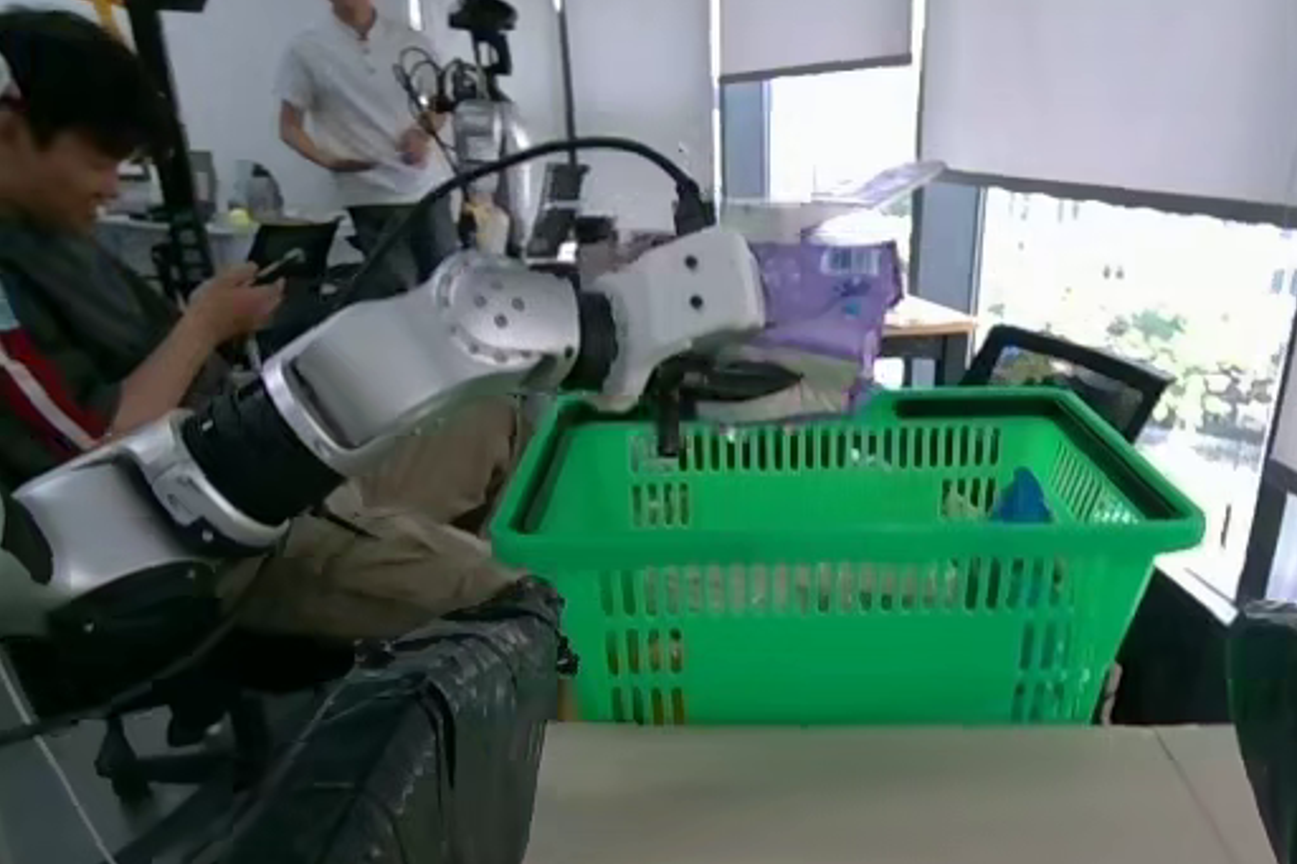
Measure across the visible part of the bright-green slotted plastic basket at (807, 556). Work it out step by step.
Real size ≈ 36.4 cm
Edges: (500, 556), (1156, 556)
Apparent size = 1156 - 500 = 656 px
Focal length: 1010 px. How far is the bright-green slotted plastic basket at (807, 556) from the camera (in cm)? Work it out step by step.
Depth = focal length * real size / apparent size = 1010 * 36.4 / 656 = 56.0 cm
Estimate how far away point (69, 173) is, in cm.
113.5
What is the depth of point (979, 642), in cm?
59.0
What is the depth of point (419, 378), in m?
0.39
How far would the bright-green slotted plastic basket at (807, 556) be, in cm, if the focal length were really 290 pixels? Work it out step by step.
Depth = focal length * real size / apparent size = 290 * 36.4 / 656 = 16.1 cm
